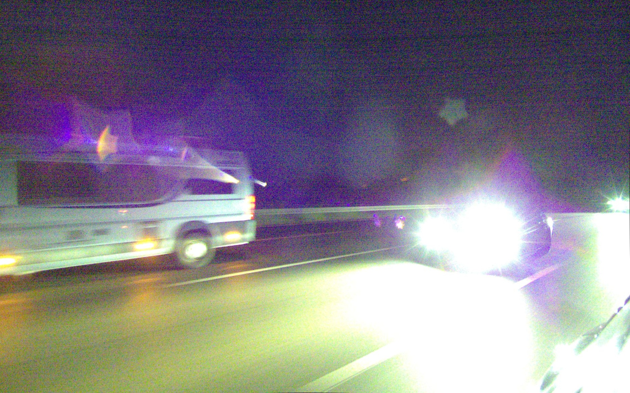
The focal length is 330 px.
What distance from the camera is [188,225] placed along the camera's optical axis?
6512 mm

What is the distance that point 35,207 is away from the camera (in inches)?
198

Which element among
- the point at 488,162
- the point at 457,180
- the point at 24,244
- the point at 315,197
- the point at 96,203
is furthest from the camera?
the point at 457,180

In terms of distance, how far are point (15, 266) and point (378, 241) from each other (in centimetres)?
859

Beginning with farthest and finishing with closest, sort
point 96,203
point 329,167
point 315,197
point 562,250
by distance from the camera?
point 329,167
point 315,197
point 562,250
point 96,203

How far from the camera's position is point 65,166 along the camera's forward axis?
17.3ft

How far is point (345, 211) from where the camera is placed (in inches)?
842

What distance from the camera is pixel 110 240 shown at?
5683 mm

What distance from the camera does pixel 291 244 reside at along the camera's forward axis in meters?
9.69

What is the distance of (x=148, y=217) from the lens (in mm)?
6098

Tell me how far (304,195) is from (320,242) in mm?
13604

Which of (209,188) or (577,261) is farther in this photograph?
(577,261)

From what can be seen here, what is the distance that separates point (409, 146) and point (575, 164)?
4830 centimetres

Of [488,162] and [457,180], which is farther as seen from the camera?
[457,180]

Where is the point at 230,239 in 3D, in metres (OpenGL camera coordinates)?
(-1.79, -1.00, -7.24)

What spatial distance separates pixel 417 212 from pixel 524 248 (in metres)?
19.5

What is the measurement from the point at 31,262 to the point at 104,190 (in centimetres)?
144

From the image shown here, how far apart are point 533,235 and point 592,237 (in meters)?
6.10

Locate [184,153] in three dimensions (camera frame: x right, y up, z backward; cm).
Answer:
(-258, 78, -666)

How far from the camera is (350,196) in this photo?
24824 millimetres

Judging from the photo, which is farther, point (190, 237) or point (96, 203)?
point (190, 237)

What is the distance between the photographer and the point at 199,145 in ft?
25.0

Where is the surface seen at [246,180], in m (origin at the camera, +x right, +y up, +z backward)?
(-1.48, 0.28, -7.49)
